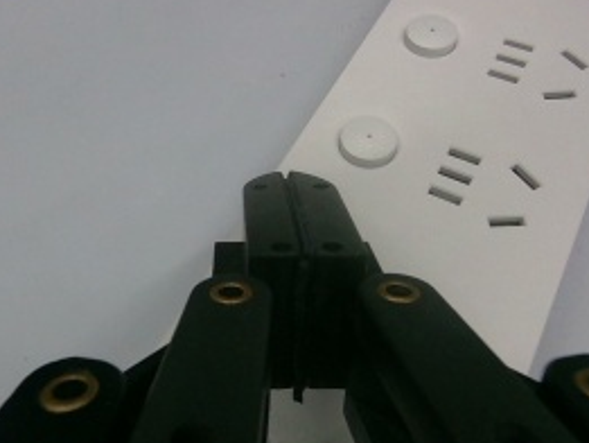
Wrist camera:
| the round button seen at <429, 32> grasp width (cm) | 1.4 |
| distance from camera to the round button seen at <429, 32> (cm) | 13.7 |
